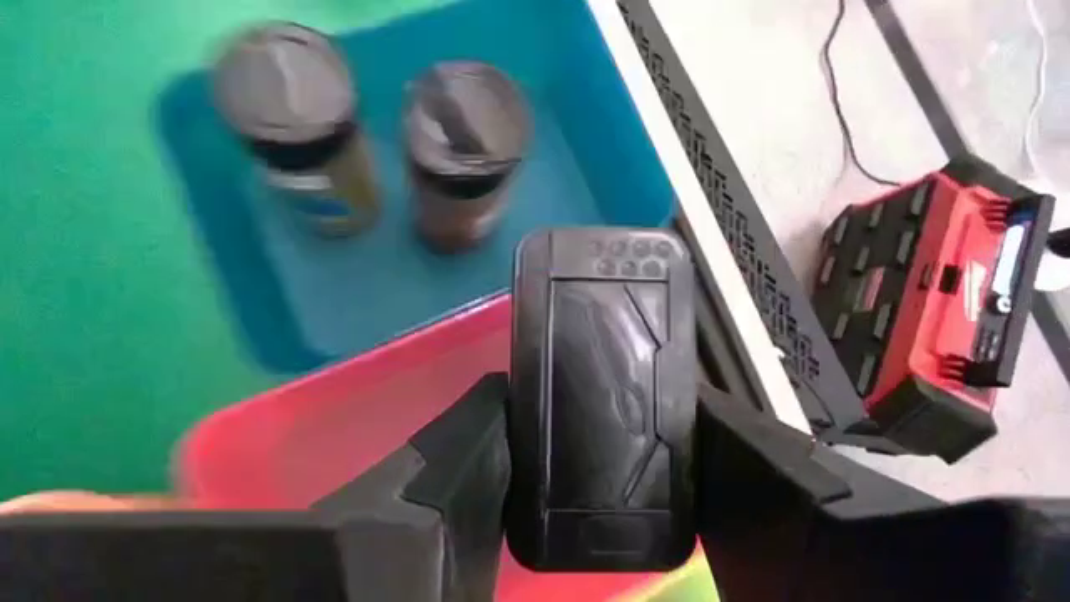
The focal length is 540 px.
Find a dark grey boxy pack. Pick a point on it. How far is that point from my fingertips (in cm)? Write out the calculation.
Where the fingertips would meet: pixel (591, 397), depth ≈ 10.9 cm
Dark grey boxy pack: pixel (599, 393), depth ≈ 8.6 cm
Ahead = object depth - fingertip depth = 8.6 - 10.9 = -2.3 cm
Right of the fingertips ≈ -0.1 cm
Down from the fingertips ≈ -0.4 cm
Straight-line distance = √(ahead² + right² + down²) = √((-2.3)² + (-0.1)² + (-0.4)²) = 2.3 cm
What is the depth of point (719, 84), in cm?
136.2
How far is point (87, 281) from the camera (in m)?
0.252
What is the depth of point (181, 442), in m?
0.250
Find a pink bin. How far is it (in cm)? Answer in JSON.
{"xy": [318, 452], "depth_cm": 25.6}
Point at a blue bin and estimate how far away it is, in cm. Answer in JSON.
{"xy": [385, 251], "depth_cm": 27.9}
